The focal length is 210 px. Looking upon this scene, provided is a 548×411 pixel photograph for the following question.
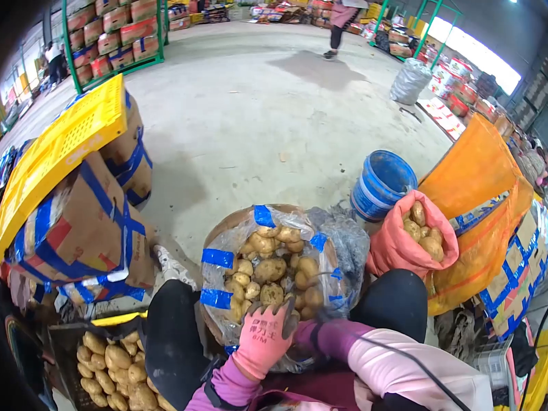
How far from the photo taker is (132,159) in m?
0.672

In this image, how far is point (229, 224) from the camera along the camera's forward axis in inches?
24.62

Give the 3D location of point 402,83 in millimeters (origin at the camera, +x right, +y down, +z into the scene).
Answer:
(1291, -1289, 1623)

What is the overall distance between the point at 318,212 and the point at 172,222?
2.110 ft

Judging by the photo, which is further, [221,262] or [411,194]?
[411,194]

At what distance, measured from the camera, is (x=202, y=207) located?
906 mm

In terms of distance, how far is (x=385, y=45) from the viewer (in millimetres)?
3001

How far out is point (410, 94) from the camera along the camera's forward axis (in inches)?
65.86

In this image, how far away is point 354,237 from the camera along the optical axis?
75.0 cm

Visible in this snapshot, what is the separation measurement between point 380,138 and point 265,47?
1865mm

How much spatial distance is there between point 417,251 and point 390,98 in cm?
198.3

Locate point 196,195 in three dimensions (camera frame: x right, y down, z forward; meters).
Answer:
(-0.367, -0.046, 0.948)

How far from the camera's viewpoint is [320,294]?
605 mm

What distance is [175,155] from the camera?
111.3 centimetres

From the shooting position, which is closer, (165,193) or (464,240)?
(464,240)

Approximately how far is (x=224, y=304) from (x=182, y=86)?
1748 mm

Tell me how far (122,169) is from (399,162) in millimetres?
1204

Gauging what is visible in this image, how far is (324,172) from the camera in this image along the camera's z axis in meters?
1.104

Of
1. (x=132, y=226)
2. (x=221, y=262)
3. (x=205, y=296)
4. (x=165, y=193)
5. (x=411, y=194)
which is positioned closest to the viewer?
(x=205, y=296)

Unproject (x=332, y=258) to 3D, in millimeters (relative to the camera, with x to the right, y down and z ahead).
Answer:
(168, 155, 582)

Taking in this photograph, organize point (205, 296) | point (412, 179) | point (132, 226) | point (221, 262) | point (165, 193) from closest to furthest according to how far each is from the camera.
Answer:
1. point (205, 296)
2. point (221, 262)
3. point (132, 226)
4. point (412, 179)
5. point (165, 193)

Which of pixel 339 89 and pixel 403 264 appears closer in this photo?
pixel 403 264

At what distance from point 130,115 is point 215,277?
0.679 metres
